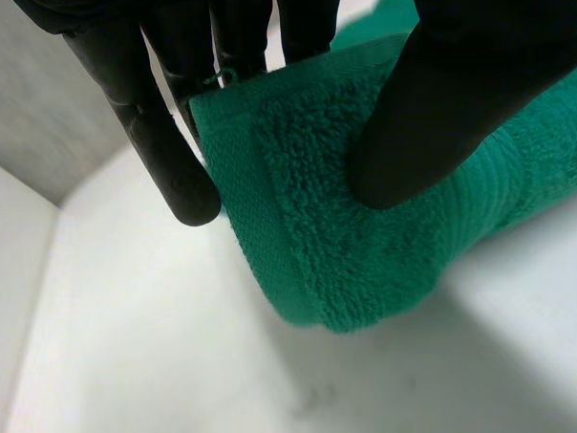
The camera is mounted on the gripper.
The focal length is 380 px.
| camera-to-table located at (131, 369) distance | 280 mm |
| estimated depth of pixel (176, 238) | 368 mm |
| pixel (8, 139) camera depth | 586 mm |
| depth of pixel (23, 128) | 586 mm |
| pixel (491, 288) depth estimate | 176 mm |
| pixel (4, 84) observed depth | 550 mm |
